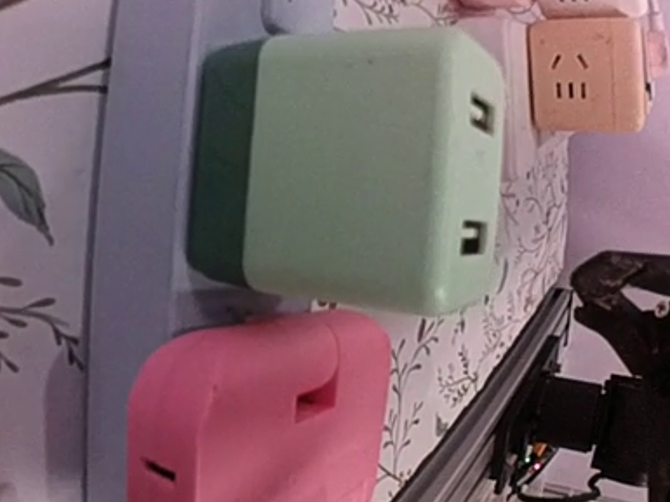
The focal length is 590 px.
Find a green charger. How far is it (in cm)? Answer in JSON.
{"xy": [350, 147], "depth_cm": 8.3}
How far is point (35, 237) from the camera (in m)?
0.106
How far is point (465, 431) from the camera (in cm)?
34.6
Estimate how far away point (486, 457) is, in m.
0.398
